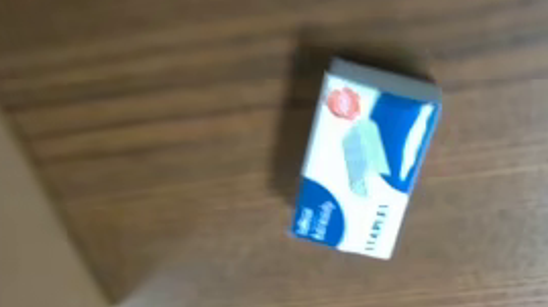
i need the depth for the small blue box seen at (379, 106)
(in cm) Roughly 16.9 cm
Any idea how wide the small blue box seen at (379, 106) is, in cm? Roughly 2.9 cm
